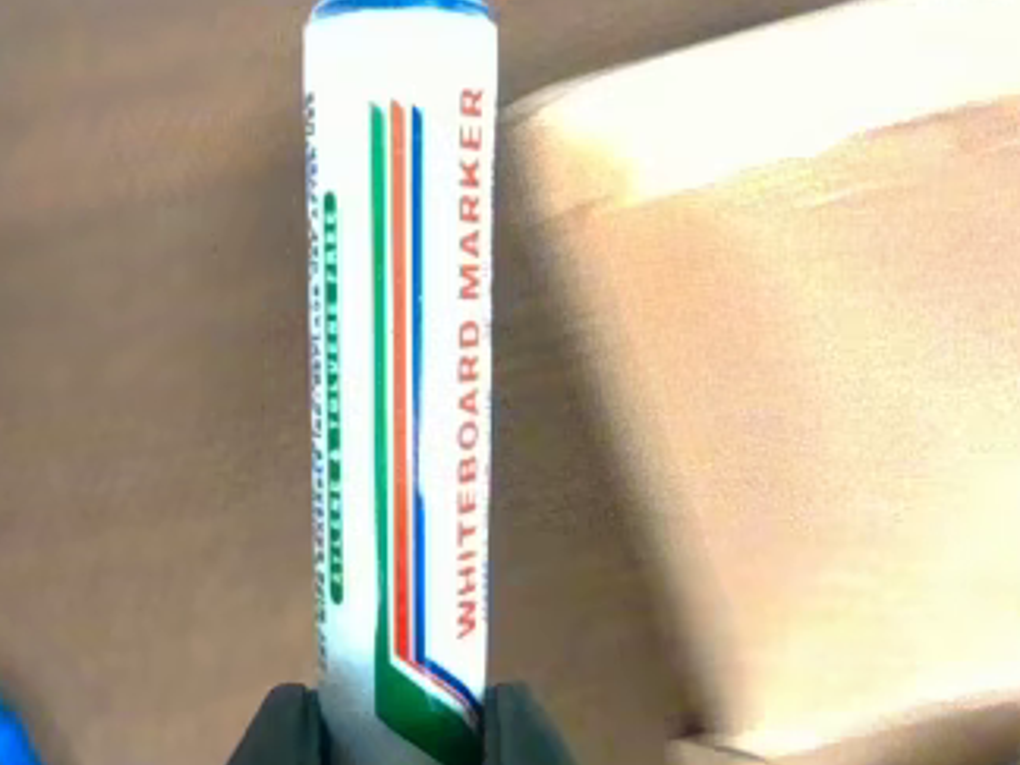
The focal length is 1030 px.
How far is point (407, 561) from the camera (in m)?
0.081
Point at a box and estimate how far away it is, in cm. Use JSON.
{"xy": [974, 231], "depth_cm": 23.5}
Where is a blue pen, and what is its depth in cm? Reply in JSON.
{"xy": [11, 750], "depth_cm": 29.7}
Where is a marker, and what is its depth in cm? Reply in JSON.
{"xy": [401, 29], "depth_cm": 7.5}
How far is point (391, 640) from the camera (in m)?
0.082
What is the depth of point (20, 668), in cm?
31.4
